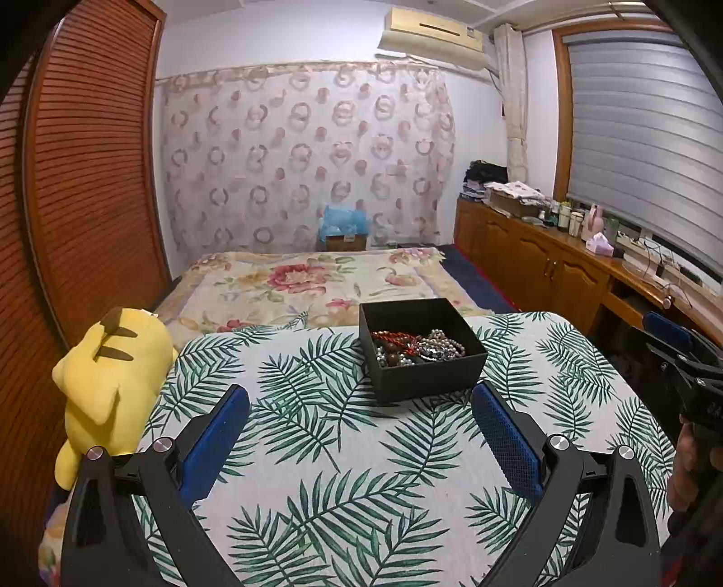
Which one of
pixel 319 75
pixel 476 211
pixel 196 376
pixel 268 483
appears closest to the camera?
pixel 268 483

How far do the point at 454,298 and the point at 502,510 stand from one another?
987mm

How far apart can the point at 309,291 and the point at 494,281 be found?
138.5 centimetres

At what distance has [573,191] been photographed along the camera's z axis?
142.8 centimetres

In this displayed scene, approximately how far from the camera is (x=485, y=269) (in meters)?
1.946

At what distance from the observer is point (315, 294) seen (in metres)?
1.097

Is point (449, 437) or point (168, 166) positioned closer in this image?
point (449, 437)

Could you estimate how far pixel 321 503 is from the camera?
195 millimetres

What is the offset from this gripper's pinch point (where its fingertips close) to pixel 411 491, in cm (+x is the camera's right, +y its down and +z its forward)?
(4.5, 13.0, 7.6)

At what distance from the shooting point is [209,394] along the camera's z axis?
292 mm

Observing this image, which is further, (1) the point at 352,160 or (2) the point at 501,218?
(1) the point at 352,160

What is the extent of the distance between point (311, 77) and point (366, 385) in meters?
2.157

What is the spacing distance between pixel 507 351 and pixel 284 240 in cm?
198.8

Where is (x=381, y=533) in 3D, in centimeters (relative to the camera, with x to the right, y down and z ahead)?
(1.6, 18.5, 17.1)

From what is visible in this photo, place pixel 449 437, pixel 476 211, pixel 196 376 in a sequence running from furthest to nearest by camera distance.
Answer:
pixel 476 211
pixel 196 376
pixel 449 437

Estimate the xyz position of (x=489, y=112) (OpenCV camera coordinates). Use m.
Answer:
(1.115, -1.697, 1.790)

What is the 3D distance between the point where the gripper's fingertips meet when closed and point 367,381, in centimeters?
20.3

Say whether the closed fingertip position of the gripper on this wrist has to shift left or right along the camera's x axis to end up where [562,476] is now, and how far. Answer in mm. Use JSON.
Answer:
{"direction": "right", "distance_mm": 53}

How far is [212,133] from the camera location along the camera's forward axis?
1531 millimetres

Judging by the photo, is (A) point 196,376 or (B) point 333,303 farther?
(B) point 333,303

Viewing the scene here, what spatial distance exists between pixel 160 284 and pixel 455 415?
4.237 feet

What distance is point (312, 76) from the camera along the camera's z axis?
1.487m

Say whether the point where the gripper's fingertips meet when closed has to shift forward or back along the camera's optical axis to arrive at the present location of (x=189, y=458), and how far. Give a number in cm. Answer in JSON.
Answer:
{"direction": "back", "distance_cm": 7.0}

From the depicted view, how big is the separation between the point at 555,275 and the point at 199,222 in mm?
2464

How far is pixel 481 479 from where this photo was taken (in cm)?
21.0

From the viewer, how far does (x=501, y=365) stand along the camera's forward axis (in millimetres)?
347

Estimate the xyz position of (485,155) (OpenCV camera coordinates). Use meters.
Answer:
(1.078, -1.326, 1.983)
